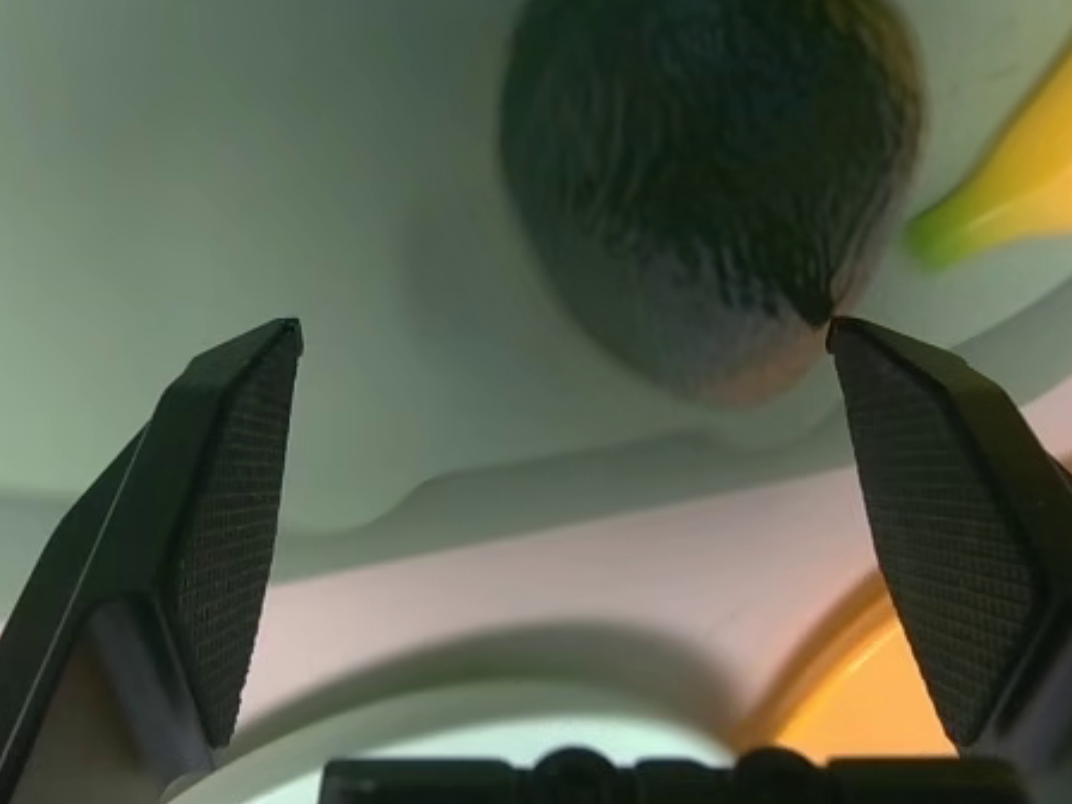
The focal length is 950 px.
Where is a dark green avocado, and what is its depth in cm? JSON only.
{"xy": [709, 104], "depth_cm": 13.5}
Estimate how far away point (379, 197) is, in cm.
16.0
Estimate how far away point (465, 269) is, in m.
0.171
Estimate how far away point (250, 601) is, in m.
0.106
